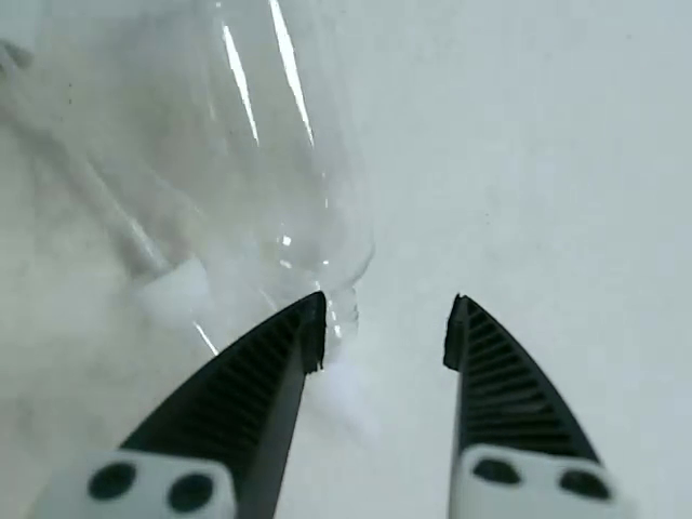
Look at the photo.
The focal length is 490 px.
Prompt: Estimate the camera's range to pixel (522, 431).
Response: 8.7 cm

Prompt: By what amount is pixel (17, 353) deeper than pixel (188, 490)?
Response: 8.9 cm

Prompt: Which is further off, pixel (454, 289) or pixel (255, 463)?
Response: pixel (454, 289)

Prompt: Estimate how far pixel (454, 289) lies from pixel (255, 463) in the physical scene.
Response: 12.8 cm

